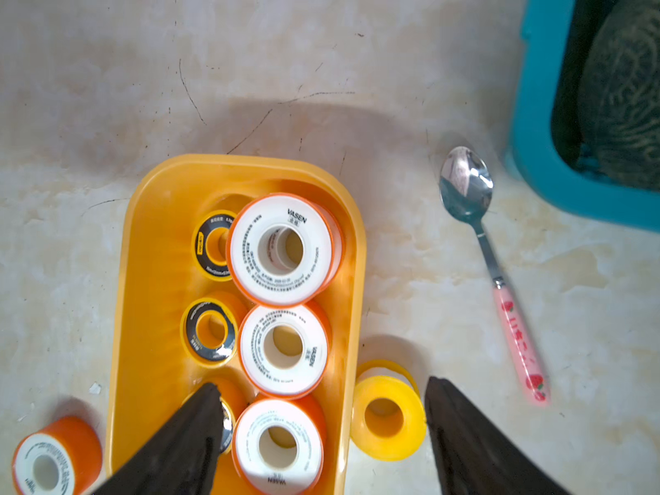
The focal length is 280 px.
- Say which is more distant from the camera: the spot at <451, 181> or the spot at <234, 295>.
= spot at <234, 295>
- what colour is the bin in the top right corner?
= teal blue
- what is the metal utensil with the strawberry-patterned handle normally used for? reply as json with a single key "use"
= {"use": "eating or stirring food and drinks"}
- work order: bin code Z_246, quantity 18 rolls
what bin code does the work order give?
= bin code Z_246
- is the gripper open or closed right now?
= the gripper is open, with a gap between its two fingers.
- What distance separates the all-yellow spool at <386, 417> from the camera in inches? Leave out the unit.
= 8.8
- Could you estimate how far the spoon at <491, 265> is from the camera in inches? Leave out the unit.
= 8.2
